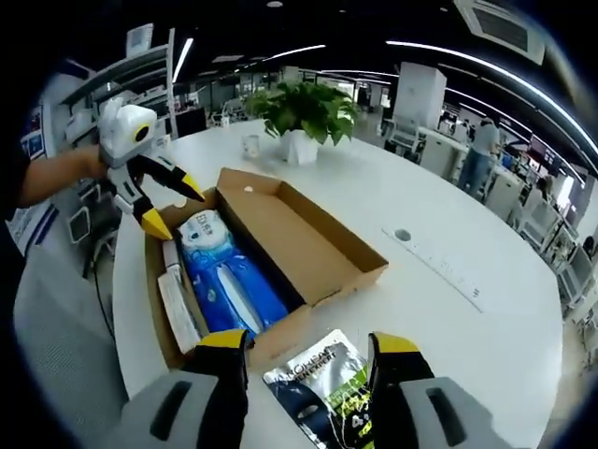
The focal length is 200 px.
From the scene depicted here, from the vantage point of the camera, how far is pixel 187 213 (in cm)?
32.2

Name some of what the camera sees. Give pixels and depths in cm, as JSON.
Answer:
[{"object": "white worktop", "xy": [439, 309], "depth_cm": 26.9}, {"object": "green-and-silver foil pouch", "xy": [322, 388], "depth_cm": 18.5}, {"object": "potted plant", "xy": [304, 112], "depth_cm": 50.2}]

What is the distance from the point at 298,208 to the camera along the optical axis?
1.313 feet

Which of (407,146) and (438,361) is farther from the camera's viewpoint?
(407,146)

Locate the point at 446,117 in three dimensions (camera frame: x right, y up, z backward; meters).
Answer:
(4.132, 3.736, -3.971)

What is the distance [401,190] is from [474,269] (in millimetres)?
339

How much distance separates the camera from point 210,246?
0.263 meters

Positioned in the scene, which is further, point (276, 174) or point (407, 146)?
point (407, 146)

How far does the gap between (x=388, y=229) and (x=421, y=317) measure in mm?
213

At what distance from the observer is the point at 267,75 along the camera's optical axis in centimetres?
449.8

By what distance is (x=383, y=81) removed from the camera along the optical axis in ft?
13.329

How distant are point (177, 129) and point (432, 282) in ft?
9.062

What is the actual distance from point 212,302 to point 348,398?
20.1 cm

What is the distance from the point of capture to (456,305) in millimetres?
271

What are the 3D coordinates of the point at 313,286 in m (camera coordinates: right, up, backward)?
(0.005, -0.049, -0.211)

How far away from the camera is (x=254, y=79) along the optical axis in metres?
4.443

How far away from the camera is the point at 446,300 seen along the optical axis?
0.920ft

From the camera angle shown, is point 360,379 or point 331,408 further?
point 360,379
